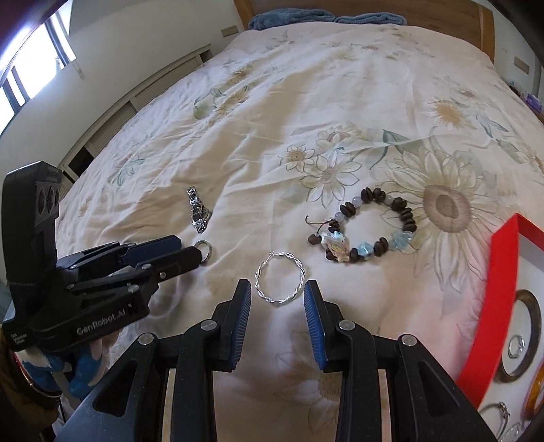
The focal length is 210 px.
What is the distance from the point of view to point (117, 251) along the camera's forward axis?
145mm

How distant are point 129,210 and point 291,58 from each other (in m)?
0.56

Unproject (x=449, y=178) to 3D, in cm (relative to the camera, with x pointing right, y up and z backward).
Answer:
(16.2, 5.0, -14.3)

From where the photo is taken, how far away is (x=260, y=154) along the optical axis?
224 millimetres

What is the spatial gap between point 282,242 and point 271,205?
0.04m

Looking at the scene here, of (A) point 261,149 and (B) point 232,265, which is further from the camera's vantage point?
(A) point 261,149

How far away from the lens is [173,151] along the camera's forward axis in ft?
0.94

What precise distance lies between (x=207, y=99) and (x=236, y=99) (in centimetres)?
8.2

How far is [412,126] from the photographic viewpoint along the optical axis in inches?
7.55

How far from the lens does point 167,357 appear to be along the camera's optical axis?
62 millimetres

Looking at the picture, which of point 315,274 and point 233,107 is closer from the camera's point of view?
point 315,274

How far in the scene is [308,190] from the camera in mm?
183

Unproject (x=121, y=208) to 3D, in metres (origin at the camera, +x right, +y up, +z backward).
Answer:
(-0.221, 0.032, -0.236)

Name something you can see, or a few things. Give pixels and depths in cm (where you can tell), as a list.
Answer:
- radiator cover (118, 118): 96.8 cm
- beaded bracelet (370, 225)
- red jewelry box (503, 306)
- twisted silver hoop (279, 284)

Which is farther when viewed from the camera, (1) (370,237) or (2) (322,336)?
(1) (370,237)

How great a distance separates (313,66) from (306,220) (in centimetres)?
37.4

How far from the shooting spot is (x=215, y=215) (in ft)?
0.64

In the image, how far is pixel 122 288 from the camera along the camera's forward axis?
0.09m
